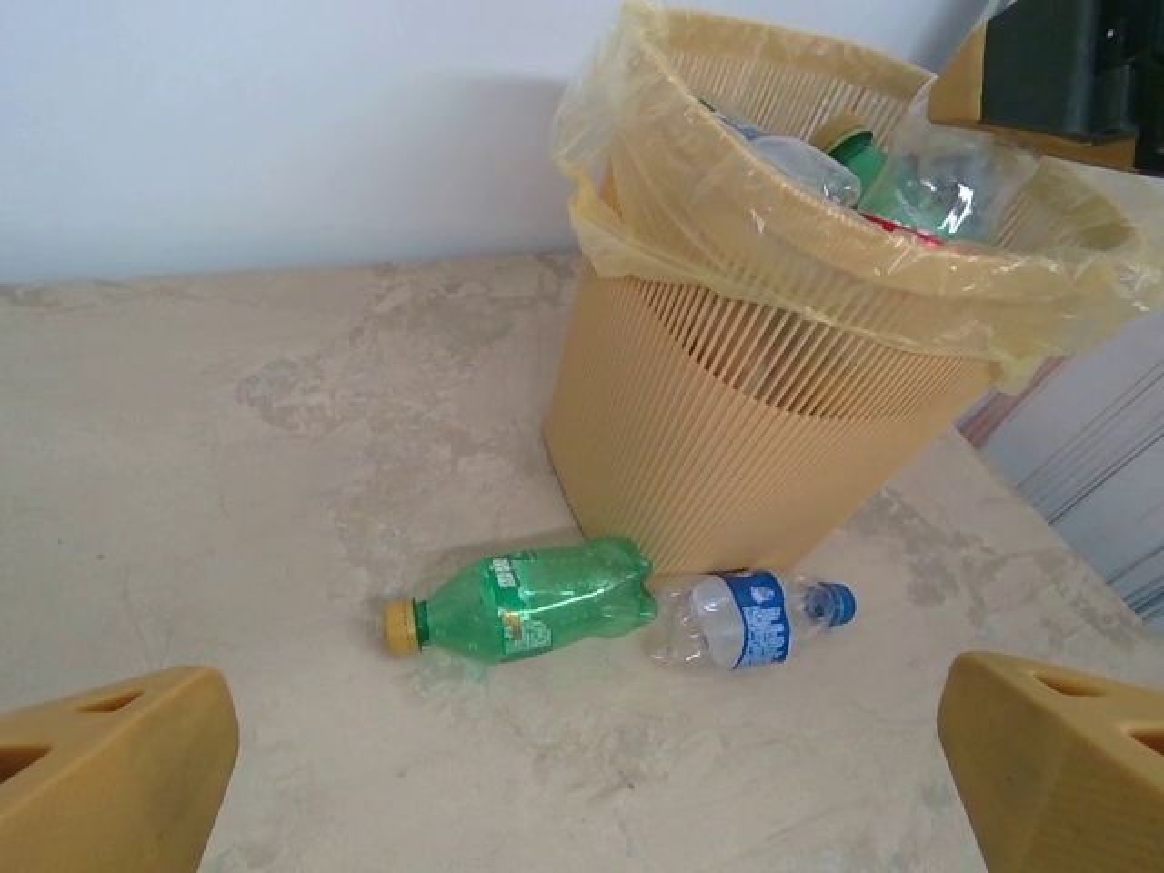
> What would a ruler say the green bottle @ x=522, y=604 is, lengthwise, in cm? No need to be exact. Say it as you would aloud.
Sixteen centimetres
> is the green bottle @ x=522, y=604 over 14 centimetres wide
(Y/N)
N
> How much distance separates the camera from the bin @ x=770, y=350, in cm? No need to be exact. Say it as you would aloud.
Thirty-two centimetres
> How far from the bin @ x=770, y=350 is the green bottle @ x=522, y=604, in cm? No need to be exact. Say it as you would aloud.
Twenty centimetres
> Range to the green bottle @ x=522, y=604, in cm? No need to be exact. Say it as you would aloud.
Forty centimetres
